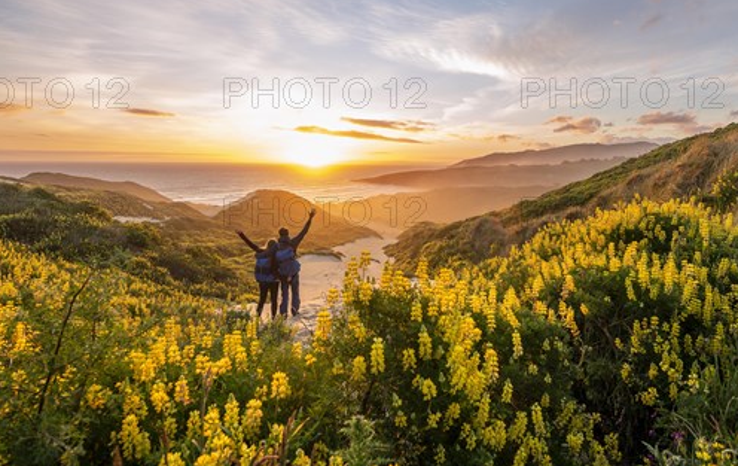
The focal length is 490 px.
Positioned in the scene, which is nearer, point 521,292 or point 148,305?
point 521,292

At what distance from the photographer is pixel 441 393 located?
389cm

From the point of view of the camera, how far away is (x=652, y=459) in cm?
497

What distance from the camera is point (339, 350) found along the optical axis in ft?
13.7

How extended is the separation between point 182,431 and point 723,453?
362 centimetres

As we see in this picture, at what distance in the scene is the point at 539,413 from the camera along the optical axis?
393 cm

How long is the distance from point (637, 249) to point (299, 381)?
7105 mm

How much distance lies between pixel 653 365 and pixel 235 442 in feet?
14.0

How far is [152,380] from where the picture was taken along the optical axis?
12.5 feet

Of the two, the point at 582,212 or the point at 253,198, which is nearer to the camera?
the point at 582,212

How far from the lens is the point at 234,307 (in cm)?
1395

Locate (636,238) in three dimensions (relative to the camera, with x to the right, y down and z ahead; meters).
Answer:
(5.01, 0.12, 9.23)

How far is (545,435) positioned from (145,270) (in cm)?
1891

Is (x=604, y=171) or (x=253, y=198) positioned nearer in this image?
(x=604, y=171)

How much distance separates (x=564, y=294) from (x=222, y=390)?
4.35m

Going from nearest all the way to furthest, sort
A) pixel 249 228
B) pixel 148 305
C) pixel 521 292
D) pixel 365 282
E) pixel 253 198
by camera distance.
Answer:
pixel 365 282 < pixel 521 292 < pixel 148 305 < pixel 249 228 < pixel 253 198

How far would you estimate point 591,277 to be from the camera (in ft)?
21.2

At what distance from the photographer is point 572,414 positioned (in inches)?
177

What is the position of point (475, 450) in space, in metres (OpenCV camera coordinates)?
(0.80, 1.64, 3.70)

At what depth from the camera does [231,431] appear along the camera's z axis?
2.82m

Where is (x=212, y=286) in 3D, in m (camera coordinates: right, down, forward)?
(-6.98, 2.39, 21.83)

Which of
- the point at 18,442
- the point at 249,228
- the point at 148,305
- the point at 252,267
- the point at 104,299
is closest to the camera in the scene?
the point at 18,442

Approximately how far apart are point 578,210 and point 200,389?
2483cm
